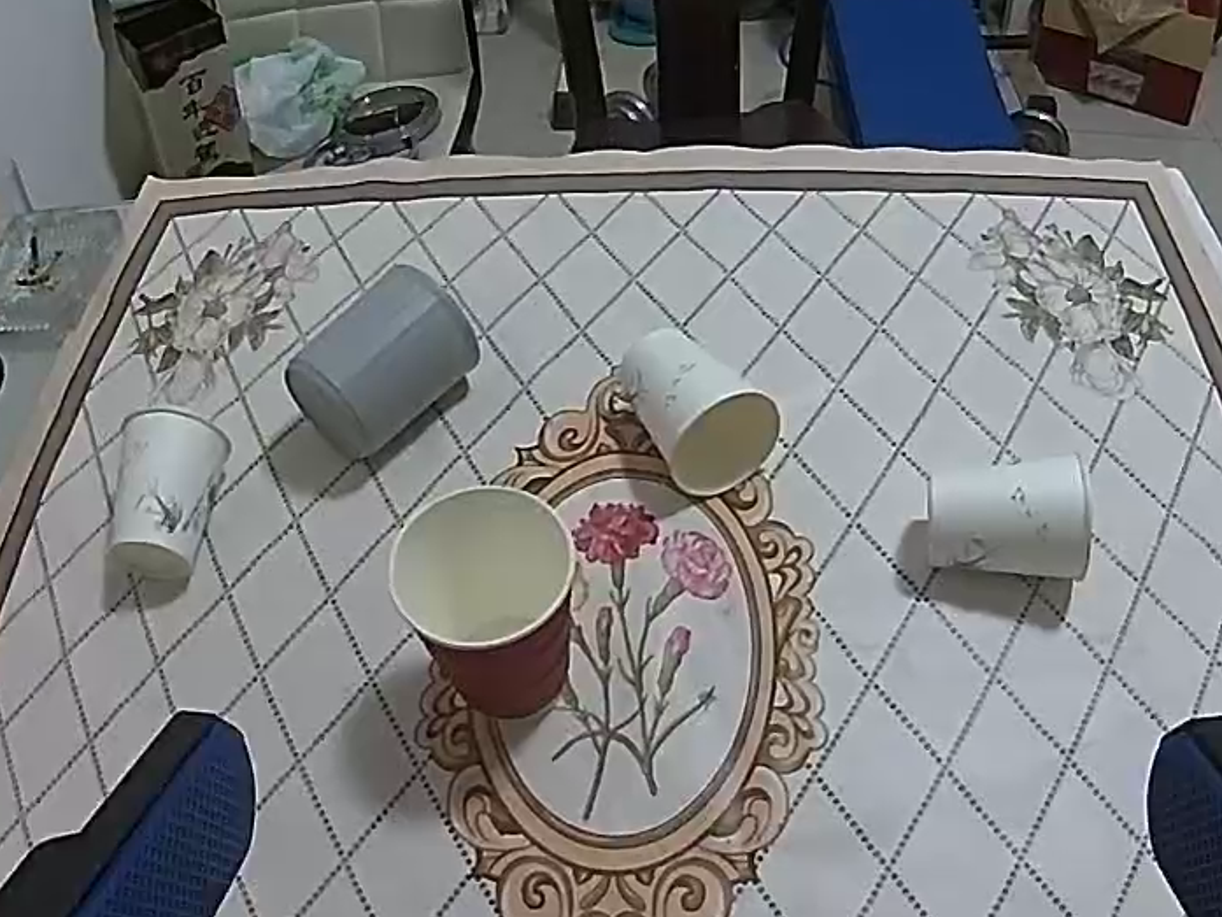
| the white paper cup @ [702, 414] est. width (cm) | 6 |
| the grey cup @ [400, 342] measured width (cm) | 11 |
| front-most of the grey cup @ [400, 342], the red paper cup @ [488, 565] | red paper cup |
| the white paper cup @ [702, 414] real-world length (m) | 0.10 |
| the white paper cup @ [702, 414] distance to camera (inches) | 23 |
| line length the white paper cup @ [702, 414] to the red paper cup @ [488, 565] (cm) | 16 |
